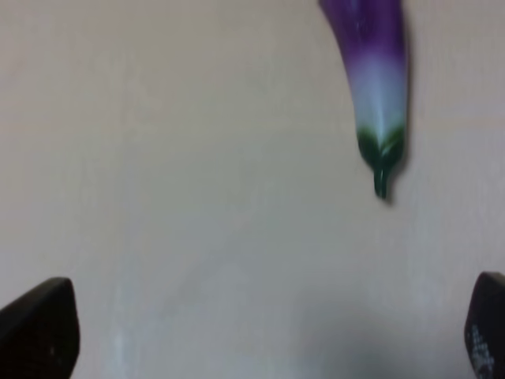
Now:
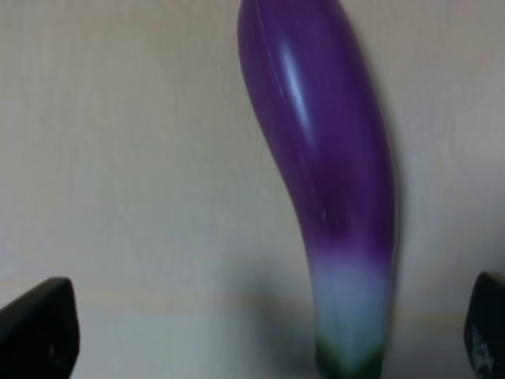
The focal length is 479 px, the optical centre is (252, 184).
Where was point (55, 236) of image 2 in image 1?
[196, 73]
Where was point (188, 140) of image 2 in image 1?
[270, 15]
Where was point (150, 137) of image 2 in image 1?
[248, 15]
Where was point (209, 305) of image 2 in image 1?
[289, 105]
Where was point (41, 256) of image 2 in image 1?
[189, 84]
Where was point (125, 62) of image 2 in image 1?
out of view
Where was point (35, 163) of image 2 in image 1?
[183, 34]
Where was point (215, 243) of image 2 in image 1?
[290, 70]
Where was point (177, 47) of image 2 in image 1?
out of view
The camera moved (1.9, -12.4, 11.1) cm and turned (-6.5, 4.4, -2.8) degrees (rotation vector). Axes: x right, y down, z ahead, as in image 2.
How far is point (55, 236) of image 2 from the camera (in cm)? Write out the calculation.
Same point in image 1: (196, 73)
Lens distortion: small
Corrected for the turn = (196, 73) rotated by (6.5, -4.4, 2.8) degrees = (163, 9)
Parallax in y = 9 - 236 = -227 px
Pixels from centre = 9 - 184 = -175 px
Depth = (focal length * move down - pixels from centre * move ahead) / parallax = (479 * (-12.4) - (-175) * 11.1) / (-227) = (-5939.6 - (-1942.5)) / (-227) = -3997.1 / (-227) = 17.6 cm
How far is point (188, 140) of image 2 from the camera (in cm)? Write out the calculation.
Same point in image 1: (270, 15)
Lens distortion: small
Corrected for the turn = (270, 15) rotated by (6.5, -4.4, 2.8) degrees = (243, -49)
Parallax in y = -49 - 140 = -189 px
Pixels from centre = -49 - 184 = -233 px
Depth = (focal length * move down - pixels from centre * move ahead) / parallax = (479 * (-12.4) - (-233) * 11.1) / (-189) = (-5939.6 - (-2586.3)) / (-189) = -3353.3 / (-189) = 17.7 cm
